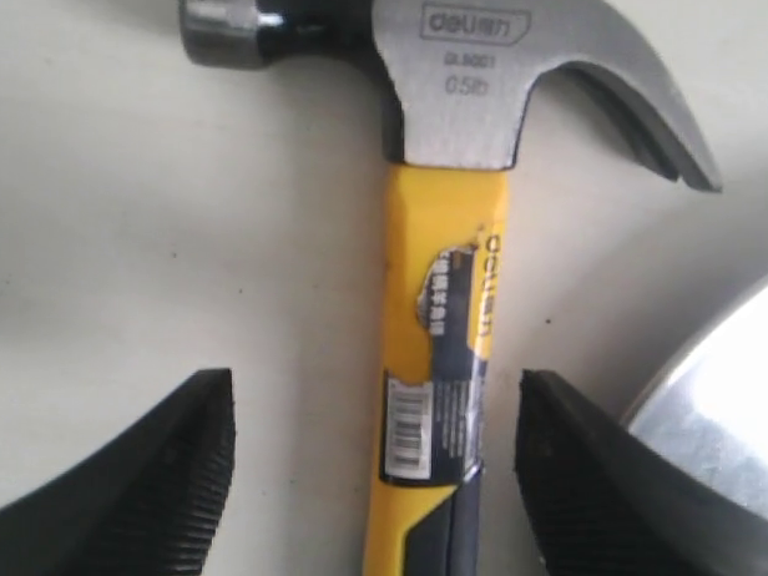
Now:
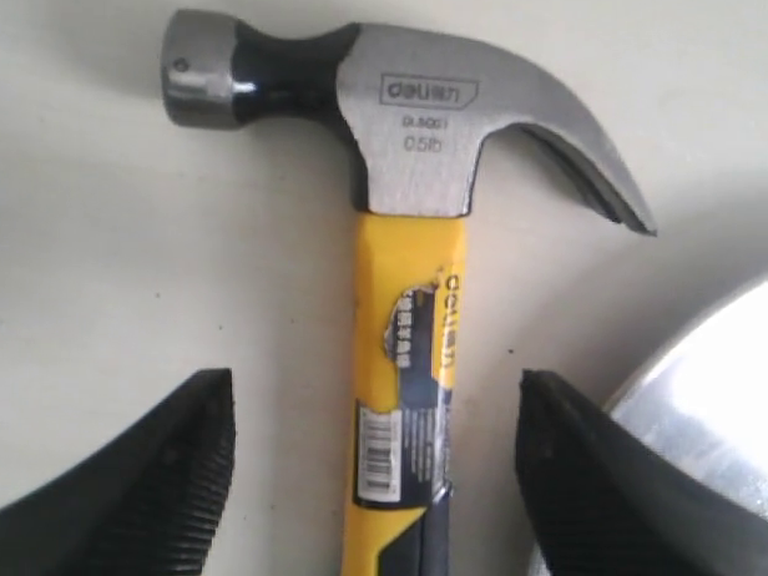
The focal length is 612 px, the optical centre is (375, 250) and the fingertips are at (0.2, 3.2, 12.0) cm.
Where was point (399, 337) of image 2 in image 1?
[433, 302]
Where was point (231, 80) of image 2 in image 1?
[255, 10]
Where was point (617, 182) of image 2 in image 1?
[681, 131]
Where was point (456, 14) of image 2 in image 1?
out of view
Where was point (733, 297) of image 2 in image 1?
out of view
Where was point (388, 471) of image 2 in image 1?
[417, 447]
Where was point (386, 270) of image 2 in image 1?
[421, 229]
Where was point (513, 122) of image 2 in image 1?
[567, 61]
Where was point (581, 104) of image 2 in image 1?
[644, 40]
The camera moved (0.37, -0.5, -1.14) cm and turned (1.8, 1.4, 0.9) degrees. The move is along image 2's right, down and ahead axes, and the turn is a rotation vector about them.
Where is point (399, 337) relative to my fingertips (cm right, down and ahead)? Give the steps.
In image 1: (433, 302)
Lens distortion: small
Without the rotation = (433, 302) rotated by (-1.8, -1.4, -0.9) degrees = (419, 320)
Shift in x = 419 - 399 = 20 px
Pixels from centre = 419 - 375 = 44 px
Depth = (focal length · move right - pixels from centre · move ahead) / shift = (612 · 0.37 - 44 · (-1.14)) / 20 = (226.44 - (-50.16)) / 20 = 276.6 / 20 = 13.8 cm
Right of the camera = (x - centre x) · depth / focal length = (399 - 375) · 13.8 / 612 = 0.5 cm
Down from the camera = (y - centre y) · depth / focal length = (337 - 250) · 13.8 / 612 = 2.0 cm
From the fingertips = (right, down, depth) - fingertips = (0.5, 2.0, 13.8) - (0.2, 3.2, 12.0) = (0.3, -1.2, 1.8) cm
Would closing now pinch that exact spot? no
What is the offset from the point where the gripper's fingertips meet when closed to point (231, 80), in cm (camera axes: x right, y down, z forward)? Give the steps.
In image 1: (255, 10)
Lens distortion: small
Without the rotation = (255, 10) rotated by (-1.8, -1.4, -0.9) degrees = (237, 33)
Shift in y = 33 - 80 = -47 px
Pixels from centre = 33 - 250 = -217 px
Depth = (focal length · move down - pixels from centre · move ahead) / shift = (612 · (-0.5) - (-217) · (-1.14)) / (-47) = (-306 - 247.38) / (-47) = -553.38 / (-47) = 11.8 cm
Right of the camera = (x - centre x) · depth / focal length = (231 - 375) · 11.8 / 612 = -2.8 cm
Down from the camera = (y - centre y) · depth / focal length = (80 - 250) · 11.8 / 612 = -3.3 cm
From the fingertips = (right, down, depth) - fingertips = (-2.8, -3.3, 11.8) - (0.2, 3.2, 12.0) = (-3.0, -6.5, -0.2) cm
Would closing now pinch that exact spot? no
